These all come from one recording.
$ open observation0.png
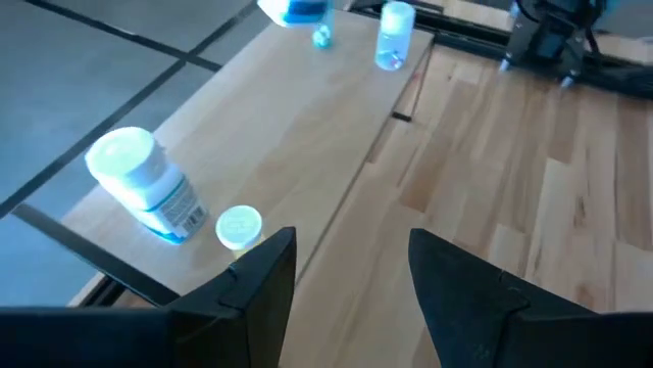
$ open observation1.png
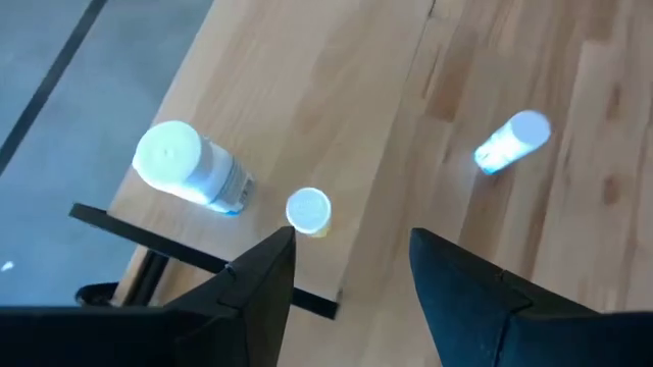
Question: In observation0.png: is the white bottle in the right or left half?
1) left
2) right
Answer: 1

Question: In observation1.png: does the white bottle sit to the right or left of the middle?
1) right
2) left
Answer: 2

